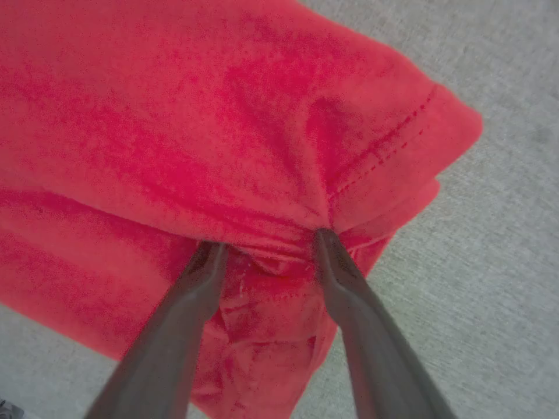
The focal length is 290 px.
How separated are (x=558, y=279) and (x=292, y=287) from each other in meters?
0.099

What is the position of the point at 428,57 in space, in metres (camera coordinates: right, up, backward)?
(0.050, 0.051, -0.098)

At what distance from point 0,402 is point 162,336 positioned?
4.58 inches

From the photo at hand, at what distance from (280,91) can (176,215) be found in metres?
0.052

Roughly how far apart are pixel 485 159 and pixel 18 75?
162 mm

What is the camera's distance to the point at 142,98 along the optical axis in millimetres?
90

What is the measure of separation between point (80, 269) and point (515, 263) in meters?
0.159

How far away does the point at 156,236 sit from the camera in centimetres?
10.0

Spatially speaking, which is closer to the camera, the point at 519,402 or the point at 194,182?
the point at 194,182

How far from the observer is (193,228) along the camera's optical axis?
95 mm

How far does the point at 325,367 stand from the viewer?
109mm

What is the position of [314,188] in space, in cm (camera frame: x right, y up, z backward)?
(1.1, 0.7, -9.4)

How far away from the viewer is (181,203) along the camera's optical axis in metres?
0.095

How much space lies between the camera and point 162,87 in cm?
8.9

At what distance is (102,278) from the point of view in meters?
0.103

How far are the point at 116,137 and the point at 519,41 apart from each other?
142 mm

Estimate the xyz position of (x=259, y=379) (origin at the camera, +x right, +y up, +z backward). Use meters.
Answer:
(-0.007, -0.061, -0.103)

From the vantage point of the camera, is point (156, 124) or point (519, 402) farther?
point (519, 402)

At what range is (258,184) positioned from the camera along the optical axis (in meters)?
0.095

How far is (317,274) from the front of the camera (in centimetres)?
9.5
